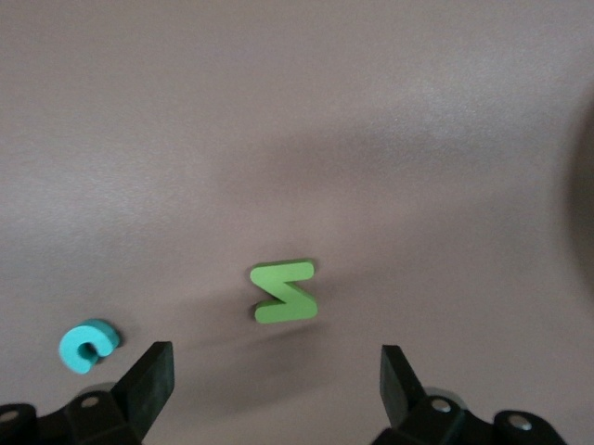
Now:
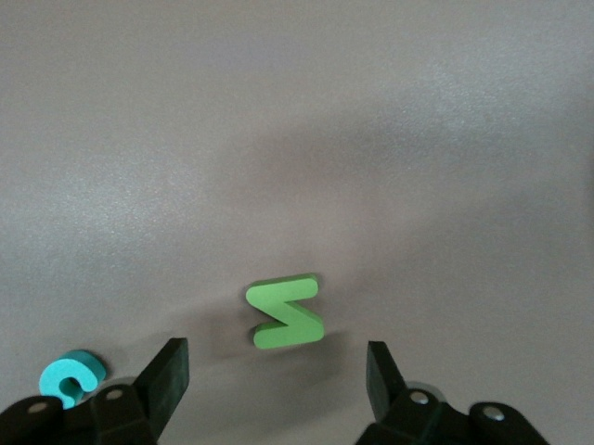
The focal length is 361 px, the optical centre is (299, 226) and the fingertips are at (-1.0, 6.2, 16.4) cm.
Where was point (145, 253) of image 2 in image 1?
[160, 234]
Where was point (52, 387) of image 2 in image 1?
[71, 351]
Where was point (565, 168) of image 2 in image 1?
[532, 176]
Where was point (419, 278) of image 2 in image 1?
[402, 266]
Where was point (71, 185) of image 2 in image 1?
[95, 170]
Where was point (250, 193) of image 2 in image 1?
[257, 184]
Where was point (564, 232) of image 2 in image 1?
[529, 231]
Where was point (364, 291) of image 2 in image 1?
[354, 275]
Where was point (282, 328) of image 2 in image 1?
[280, 305]
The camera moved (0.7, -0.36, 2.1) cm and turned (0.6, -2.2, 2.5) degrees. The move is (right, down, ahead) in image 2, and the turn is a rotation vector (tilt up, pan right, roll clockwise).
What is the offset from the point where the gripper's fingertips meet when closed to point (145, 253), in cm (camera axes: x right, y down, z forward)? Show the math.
Match in image 1: (160, 234)
Lens distortion: small
With the camera's turn undone = (160, 234) rotated by (-0.6, 2.2, -2.5) degrees = (176, 243)
Disparity in x = 176 - 145 = 31 px
Pixels from centre = 176 - 299 = -123 px
Depth = (focal length × move right - pixels from centre × move ahead) / disparity = (361 × 0.7 - (-123) × 2.1) / 31 = (252.7 - (-258.3)) / 31 = 511 / 31 = 16.5 cm
Right of the camera = (x - centre x) × depth / focal length = (145 - 299) × 16.5 / 361 = -7.0 cm
Down from the camera = (y - centre y) × depth / focal length = (253 - 226) × 16.5 / 361 = 1.2 cm
From the fingertips = (right, down, depth) - fingertips = (-7.0, 1.2, 16.5) - (-1.0, 6.2, 16.4) = (-6.0, -5.0, 0.1) cm
Between the fingers? no
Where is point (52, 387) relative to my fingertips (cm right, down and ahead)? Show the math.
Match in image 1: (71, 351)
Lens distortion: small
With the camera's turn undone = (71, 351) rotated by (-0.6, 2.2, -2.5) degrees = (95, 362)
Disparity in x = 95 - 52 = 43 px
Pixels from centre = 95 - 299 = -204 px
Depth = (focal length × move right - pixels from centre × move ahead) / disparity = (361 × 0.7 - (-204) × 2.1) / 43 = (252.7 - (-428.4)) / 43 = 681.1 / 43 = 15.8 cm
Right of the camera ≈ -11.0 cm
Down from the camera ≈ 7.1 cm
From the fingertips = (right, down, depth) - fingertips = (-11.0, 7.1, 15.8) - (-1.0, 6.2, 16.4) = (-10.0, 0.9, -0.6) cm
Between the fingers? no
